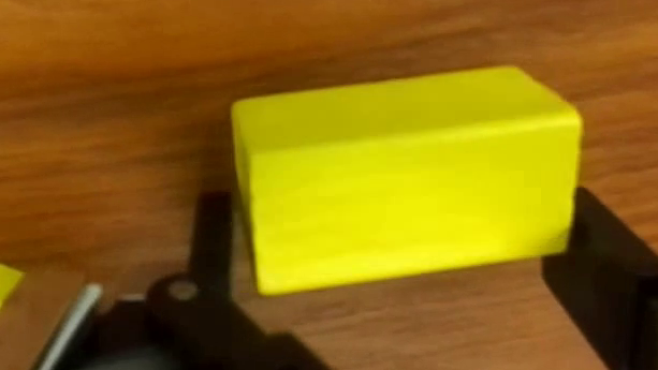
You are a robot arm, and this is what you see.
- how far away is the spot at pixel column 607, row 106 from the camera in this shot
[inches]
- 7.1 in.
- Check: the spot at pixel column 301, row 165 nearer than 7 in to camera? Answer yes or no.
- Yes.
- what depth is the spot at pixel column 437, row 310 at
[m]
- 0.191 m.
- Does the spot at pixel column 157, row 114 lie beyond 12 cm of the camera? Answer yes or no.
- Yes.
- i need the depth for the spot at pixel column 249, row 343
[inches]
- 3.9 in.
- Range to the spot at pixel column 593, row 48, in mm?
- 174 mm.
